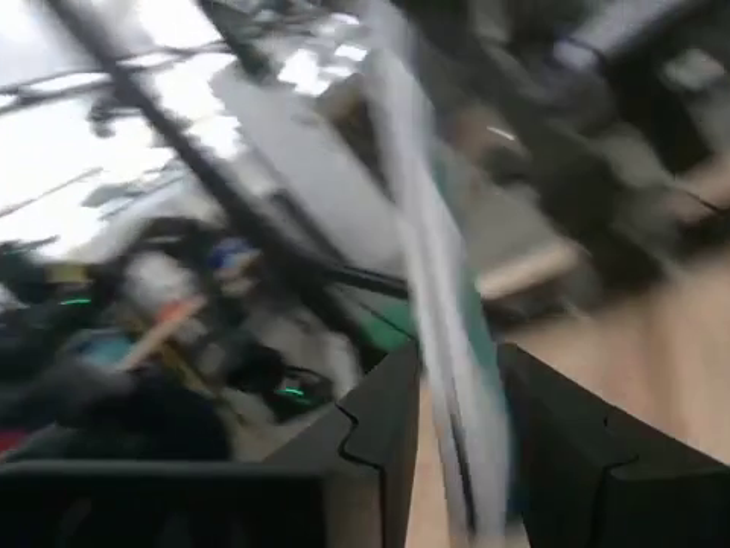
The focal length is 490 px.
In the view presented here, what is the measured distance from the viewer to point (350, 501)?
1.70 inches

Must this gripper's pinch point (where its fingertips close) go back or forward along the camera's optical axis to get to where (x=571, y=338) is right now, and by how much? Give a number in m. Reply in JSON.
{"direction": "forward", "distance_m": 0.402}

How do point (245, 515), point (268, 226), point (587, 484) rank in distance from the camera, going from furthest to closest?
point (268, 226)
point (587, 484)
point (245, 515)

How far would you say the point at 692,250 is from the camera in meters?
0.461

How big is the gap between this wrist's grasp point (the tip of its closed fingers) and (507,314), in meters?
0.514

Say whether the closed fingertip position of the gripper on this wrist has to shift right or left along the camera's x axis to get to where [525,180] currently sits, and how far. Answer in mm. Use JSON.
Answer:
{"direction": "right", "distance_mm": 151}

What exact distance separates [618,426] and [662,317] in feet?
1.459

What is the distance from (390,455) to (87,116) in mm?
4126

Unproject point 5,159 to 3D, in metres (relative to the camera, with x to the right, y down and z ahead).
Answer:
(-2.271, -0.729, 3.339)

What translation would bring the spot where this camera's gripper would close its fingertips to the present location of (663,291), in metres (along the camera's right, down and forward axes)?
(0.276, -0.002, 0.357)

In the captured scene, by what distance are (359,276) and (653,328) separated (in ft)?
1.153

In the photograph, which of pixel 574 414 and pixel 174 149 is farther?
pixel 174 149

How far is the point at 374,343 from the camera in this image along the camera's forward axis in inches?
28.30

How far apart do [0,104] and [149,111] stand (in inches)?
137.11

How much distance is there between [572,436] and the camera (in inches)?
2.53

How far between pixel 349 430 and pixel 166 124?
0.649m

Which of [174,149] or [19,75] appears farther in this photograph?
[19,75]

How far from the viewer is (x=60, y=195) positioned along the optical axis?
346.1 cm

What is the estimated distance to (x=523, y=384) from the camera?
0.271ft

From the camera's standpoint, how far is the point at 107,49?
2.019 ft

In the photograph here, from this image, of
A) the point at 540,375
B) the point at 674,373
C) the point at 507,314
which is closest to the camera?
the point at 540,375

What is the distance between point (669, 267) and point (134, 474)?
55.4cm

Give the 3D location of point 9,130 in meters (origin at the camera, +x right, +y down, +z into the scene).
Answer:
(-2.261, -0.920, 3.365)

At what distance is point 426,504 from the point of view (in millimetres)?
461

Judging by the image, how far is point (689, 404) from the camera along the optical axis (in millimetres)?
345

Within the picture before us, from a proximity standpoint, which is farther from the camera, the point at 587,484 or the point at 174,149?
the point at 174,149

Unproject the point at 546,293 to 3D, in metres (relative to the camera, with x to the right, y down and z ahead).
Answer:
(0.223, 0.023, 0.589)
